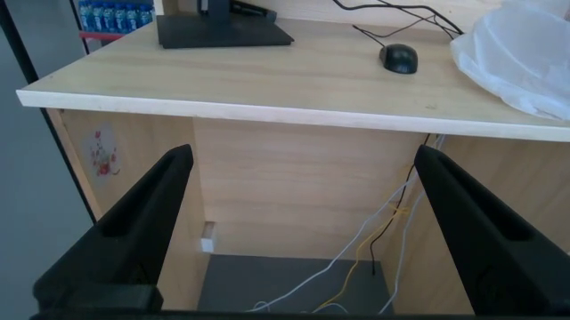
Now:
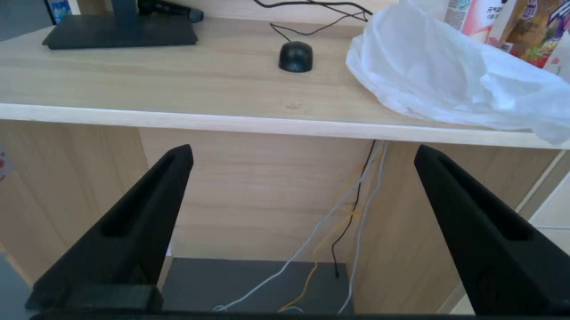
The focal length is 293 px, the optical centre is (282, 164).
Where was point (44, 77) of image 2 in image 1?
[177, 76]
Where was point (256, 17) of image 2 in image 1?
[325, 19]
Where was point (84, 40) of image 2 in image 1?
[189, 40]
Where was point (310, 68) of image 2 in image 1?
[415, 70]
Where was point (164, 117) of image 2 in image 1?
[313, 115]
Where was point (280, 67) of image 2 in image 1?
[387, 68]
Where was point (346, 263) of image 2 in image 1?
[381, 261]
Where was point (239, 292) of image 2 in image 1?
[280, 289]
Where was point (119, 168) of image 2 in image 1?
hidden
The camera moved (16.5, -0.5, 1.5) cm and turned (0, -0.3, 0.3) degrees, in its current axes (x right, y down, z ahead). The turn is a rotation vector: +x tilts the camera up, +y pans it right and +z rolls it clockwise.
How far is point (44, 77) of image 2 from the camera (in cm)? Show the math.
Match in image 1: (177, 76)
Lens distortion: small
Corrected for the turn = (177, 76) rotated by (0, 0.3, -0.3) degrees = (178, 77)
Disparity in x = 178 - 44 = 134 px
Pixels from centre = 178 - 282 = -104 px
Depth = (focal length * move right - pixels from centre * move ahead) / disparity = (293 * 16.5 - (-104) * 1.5) / 134 = (4834.5 - (-156)) / 134 = 4990.5 / 134 = 37.2 cm
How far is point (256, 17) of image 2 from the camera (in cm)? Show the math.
Match in image 1: (325, 19)
Lens distortion: small
Corrected for the turn = (325, 19) rotated by (0, 0.3, -0.3) degrees = (326, 19)
Disparity in x = 326 - 256 = 70 px
Pixels from centre = 326 - 282 = 44 px
Depth = (focal length * move right - pixels from centre * move ahead) / disparity = (293 * 16.5 - 44 * 1.5) / 70 = (4834.5 - 66) / 70 = 4768.5 / 70 = 68.1 cm
